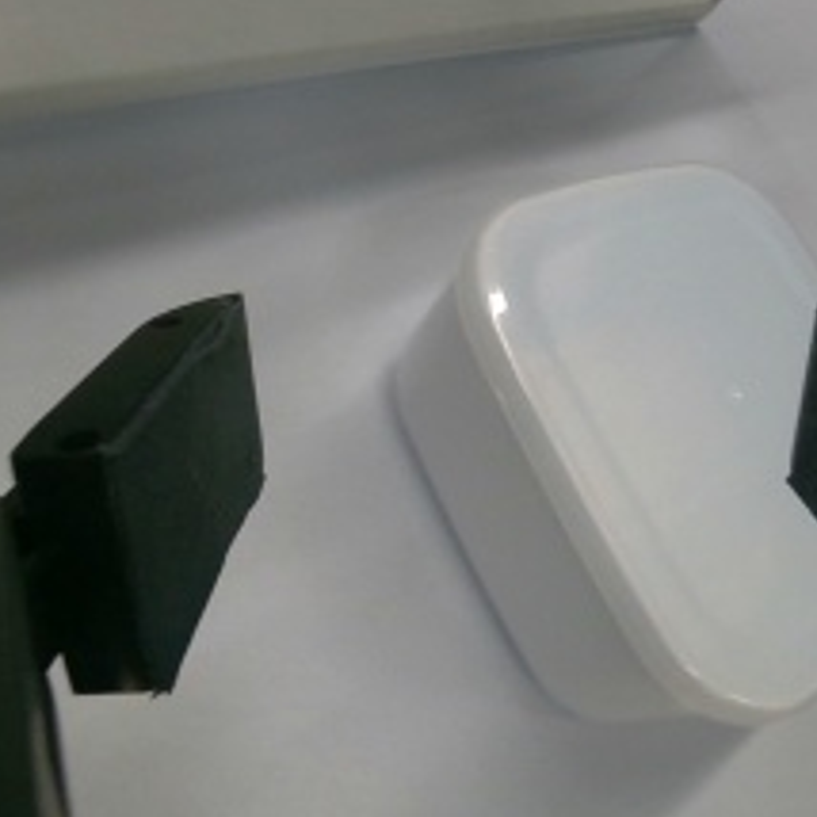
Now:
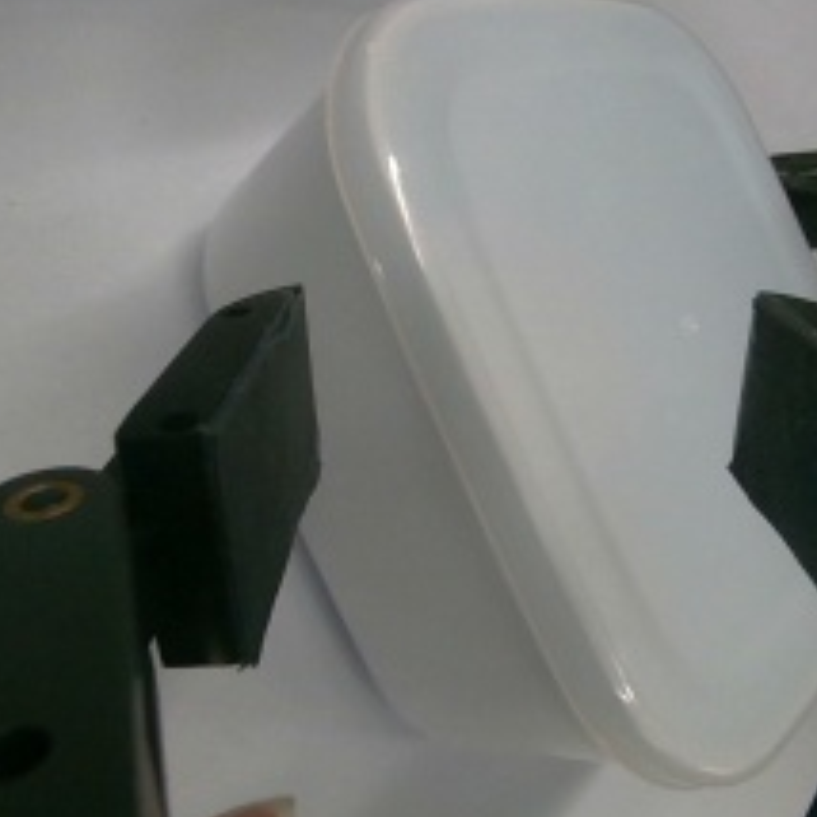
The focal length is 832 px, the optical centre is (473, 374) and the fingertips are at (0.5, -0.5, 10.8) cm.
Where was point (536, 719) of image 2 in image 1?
[640, 691]
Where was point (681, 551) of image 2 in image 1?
[734, 560]
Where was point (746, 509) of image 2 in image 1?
[806, 522]
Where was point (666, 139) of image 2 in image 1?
[722, 257]
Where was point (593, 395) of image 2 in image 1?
[654, 451]
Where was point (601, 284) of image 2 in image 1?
[659, 371]
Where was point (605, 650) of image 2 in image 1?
[665, 631]
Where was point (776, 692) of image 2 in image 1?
out of view
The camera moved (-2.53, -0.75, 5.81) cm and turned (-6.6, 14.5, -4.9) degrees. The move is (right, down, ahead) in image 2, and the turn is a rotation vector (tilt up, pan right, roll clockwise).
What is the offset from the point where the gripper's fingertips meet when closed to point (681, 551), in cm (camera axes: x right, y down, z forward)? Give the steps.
Match in image 1: (734, 560)
Lens distortion: small
With the camera's turn undone = (734, 560) rotated by (6.6, -14.5, 4.9) degrees = (501, 467)
Disparity in x = 501 - 681 = -180 px
Pixels from centre = 501 - 473 = 28 px
Depth = (focal length * move right - pixels from centre * move ahead) / disparity = (832 * (-2.53) - 28 * 5.81) / (-180) = (-2104.96 - 162.68) / (-180) = -2267.64 / (-180) = 12.6 cm
Right of the camera = (x - centre x) * depth / focal length = (681 - 473) * 12.6 / 832 = 3.1 cm
Down from the camera = (y - centre y) * depth / focal length = (551 - 374) * 12.6 / 832 = 2.7 cm
From the fingertips = (right, down, depth) - fingertips = (3.1, 2.7, 12.6) - (0.5, -0.5, 10.8) = (2.6, 3.2, 1.8) cm
Would the fingertips close on that exact spot? no
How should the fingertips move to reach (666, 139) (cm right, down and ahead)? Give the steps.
Match in image 1: (722, 257)
Lens distortion: small
With the camera's turn undone = (722, 257) rotated by (6.6, -14.5, 4.9) degrees = (520, 177)
Disparity in x = 520 - 666 = -146 px
Pixels from centre = 520 - 473 = 47 px
Depth = (focal length * move right - pixels from centre * move ahead) / disparity = (832 * (-2.53) - 47 * 5.81) / (-146) = (-2104.96 - 273.07) / (-146) = -2378.03 / (-146) = 16.3 cm
Right of the camera = (x - centre x) * depth / focal length = (666 - 473) * 16.3 / 832 = 3.8 cm
Down from the camera = (y - centre y) * depth / focal length = (139 - 374) * 16.3 / 832 = -4.6 cm
From the fingertips = (right, down, depth) - fingertips = (3.8, -4.6, 16.3) - (0.5, -0.5, 10.8) = (3.3, -4.1, 5.5) cm
Would the fingertips close on that exact spot? no
